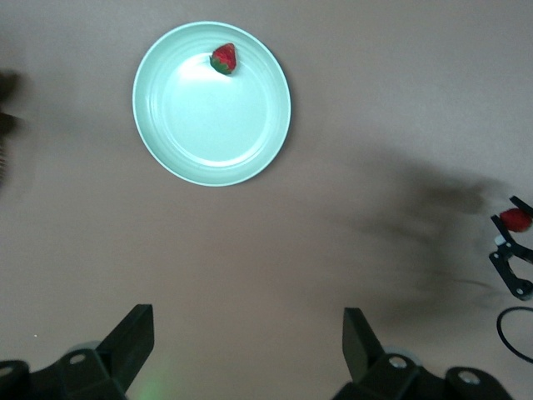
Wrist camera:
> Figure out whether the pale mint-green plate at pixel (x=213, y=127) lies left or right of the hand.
left
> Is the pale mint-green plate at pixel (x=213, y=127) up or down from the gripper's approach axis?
up
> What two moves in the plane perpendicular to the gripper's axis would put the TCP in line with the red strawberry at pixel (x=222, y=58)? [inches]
1.8 to the left, then 8.4 up
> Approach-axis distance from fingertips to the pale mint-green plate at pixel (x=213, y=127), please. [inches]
11.0
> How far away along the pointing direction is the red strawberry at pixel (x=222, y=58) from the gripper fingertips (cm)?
23.3
